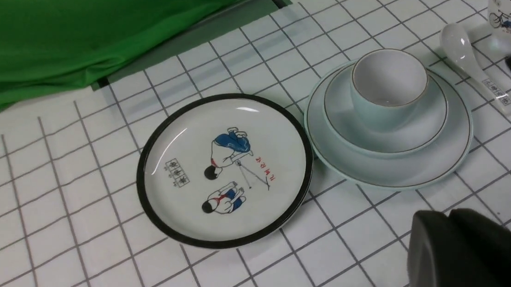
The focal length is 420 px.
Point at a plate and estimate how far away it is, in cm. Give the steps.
Pixel: (226, 161)
Endpoints: (137, 171), (311, 171)
Span in pixels = 311 − 137 = 174 px
Real span ≈ 18.6 cm
Distance = focal length × real span / span in pixels = 420 × 18.6 / 174 = 44.9 cm
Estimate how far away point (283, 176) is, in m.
0.447
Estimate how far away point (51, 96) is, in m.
0.542
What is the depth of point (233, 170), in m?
0.458
